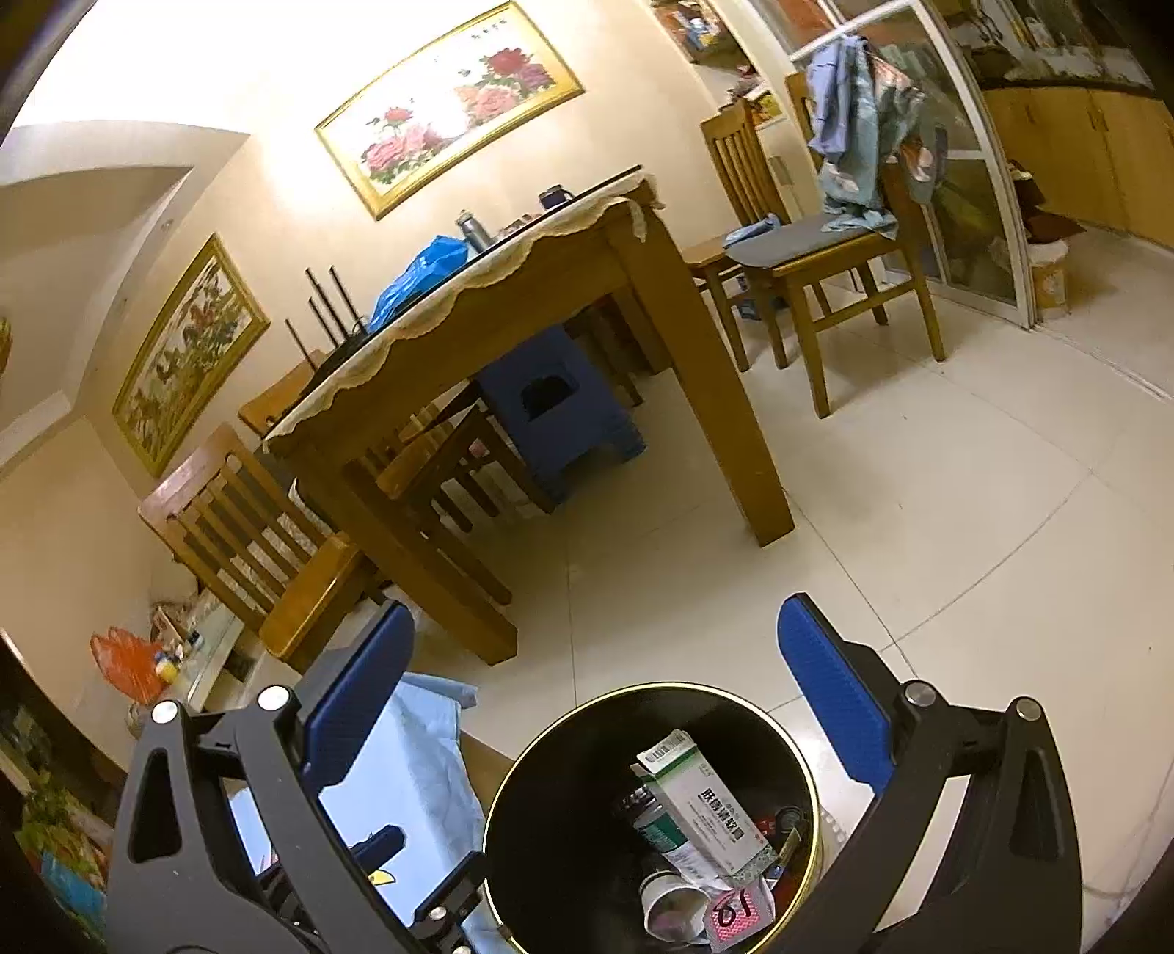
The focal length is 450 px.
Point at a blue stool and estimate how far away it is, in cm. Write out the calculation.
Location: (548, 395)
Opposite edges: (513, 441), (606, 382)
Apparent span = sqrt((606 - 513)**2 + (441 - 382)**2) = 110 px
True span ~ 34.2 cm
Distance from the camera = focal length * true span / apparent span = 450 * 34.2 / 110 = 139.9 cm
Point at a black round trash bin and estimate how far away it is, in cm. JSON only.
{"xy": [560, 839], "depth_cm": 29.4}
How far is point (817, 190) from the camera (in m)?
1.407
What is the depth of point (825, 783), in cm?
47.0
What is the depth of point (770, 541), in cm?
89.5
